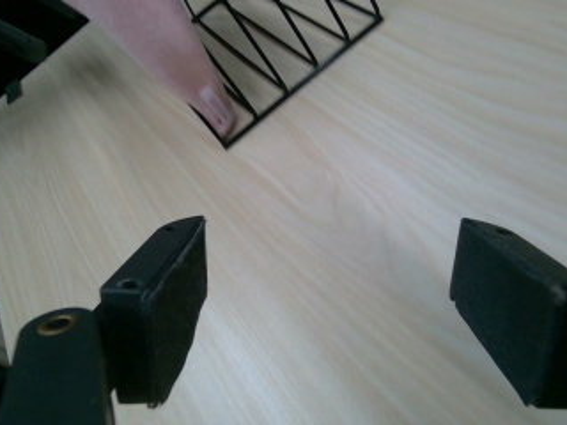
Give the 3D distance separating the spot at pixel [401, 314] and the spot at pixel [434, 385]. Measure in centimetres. I'd say 3.5 centimetres.
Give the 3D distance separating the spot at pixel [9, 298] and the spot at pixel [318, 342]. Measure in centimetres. I'd say 26.1 centimetres.
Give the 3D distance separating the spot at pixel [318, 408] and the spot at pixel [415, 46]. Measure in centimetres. I'd say 24.5 centimetres.
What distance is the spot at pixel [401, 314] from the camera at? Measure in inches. The spot at pixel [401, 314] sits about 7.6 inches away.
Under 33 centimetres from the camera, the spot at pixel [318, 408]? yes
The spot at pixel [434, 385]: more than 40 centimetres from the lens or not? no
